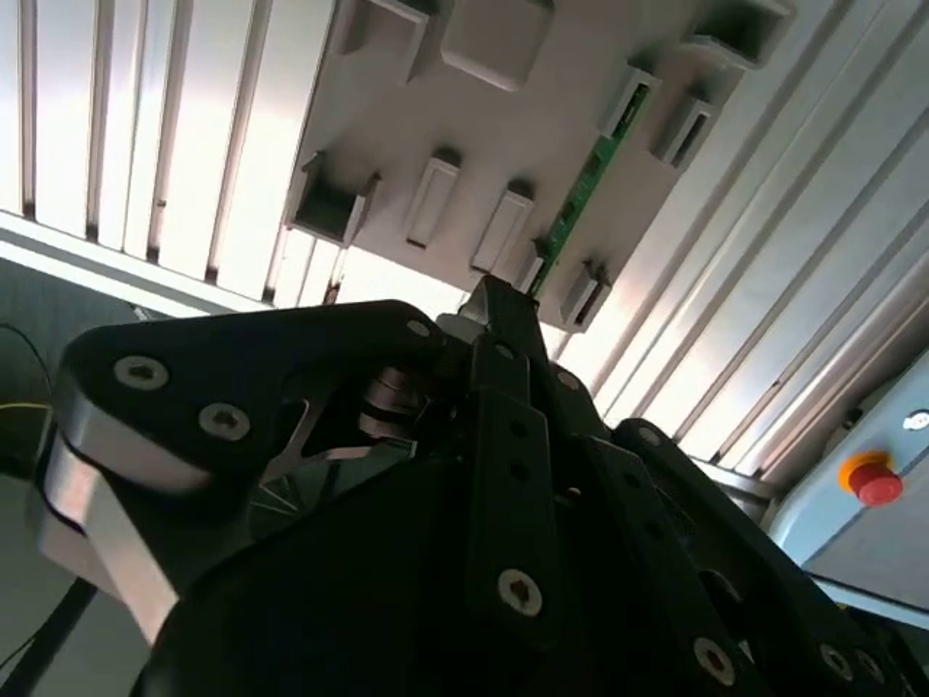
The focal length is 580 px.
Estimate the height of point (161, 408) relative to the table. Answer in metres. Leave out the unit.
0.289
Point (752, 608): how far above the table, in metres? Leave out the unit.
0.285
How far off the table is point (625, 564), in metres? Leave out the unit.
0.292
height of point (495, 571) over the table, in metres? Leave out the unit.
0.301
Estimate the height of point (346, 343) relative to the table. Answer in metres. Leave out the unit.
0.258
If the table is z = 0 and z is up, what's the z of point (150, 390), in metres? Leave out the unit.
0.286
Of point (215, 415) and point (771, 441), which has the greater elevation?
point (215, 415)
